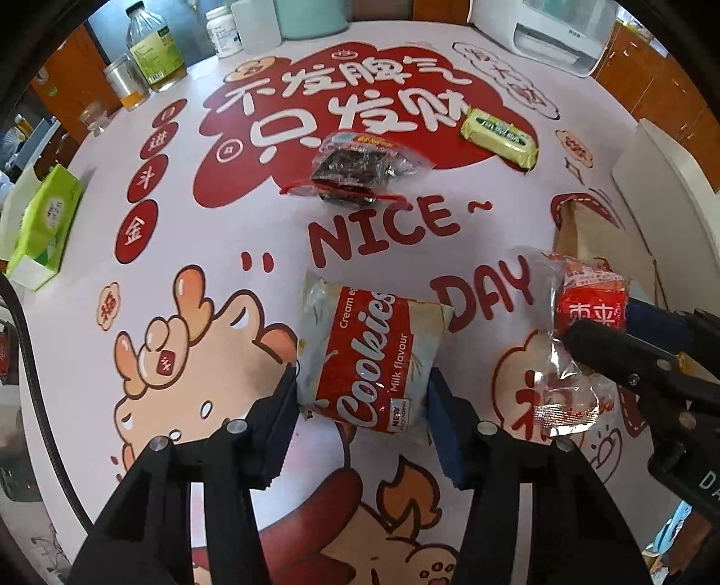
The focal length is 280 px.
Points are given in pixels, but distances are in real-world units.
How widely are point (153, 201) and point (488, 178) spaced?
0.273 metres

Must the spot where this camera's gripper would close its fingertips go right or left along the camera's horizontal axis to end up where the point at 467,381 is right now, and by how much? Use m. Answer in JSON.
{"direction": "right", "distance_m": 0.058}

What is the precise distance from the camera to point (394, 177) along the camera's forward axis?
0.173 meters

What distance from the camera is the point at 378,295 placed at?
0.390 ft

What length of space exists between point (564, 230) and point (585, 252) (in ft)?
0.071

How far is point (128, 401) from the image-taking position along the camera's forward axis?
133mm

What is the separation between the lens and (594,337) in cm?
8.2

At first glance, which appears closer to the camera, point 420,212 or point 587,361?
point 587,361

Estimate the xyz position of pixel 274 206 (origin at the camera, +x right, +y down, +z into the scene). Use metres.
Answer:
(-0.055, -0.064, 0.168)

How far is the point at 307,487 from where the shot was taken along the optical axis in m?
0.120

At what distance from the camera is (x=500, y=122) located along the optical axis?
172 mm

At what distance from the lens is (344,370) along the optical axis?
0.351 ft

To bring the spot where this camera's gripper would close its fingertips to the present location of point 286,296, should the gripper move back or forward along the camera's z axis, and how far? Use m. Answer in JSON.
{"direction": "forward", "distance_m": 0.020}

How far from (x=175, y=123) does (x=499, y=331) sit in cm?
37.7

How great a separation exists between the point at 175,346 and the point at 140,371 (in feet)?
0.124

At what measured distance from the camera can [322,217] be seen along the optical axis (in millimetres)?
164

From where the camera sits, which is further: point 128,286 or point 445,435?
point 128,286

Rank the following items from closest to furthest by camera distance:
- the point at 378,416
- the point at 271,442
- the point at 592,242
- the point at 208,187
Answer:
1. the point at 271,442
2. the point at 378,416
3. the point at 592,242
4. the point at 208,187

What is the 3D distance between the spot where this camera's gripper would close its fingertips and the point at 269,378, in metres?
0.047

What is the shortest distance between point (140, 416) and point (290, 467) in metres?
0.110

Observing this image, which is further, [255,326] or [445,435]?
[255,326]

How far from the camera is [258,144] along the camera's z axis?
0.189m

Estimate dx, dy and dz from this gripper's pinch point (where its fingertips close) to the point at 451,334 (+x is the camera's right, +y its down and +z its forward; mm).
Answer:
(50, -19, 11)

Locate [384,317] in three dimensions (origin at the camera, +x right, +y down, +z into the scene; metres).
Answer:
(0.011, 0.005, 0.115)

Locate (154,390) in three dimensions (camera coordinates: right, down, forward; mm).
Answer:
(-130, 55, 135)

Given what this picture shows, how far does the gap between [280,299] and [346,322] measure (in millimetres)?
54

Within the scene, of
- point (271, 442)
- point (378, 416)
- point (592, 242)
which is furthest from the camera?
point (592, 242)
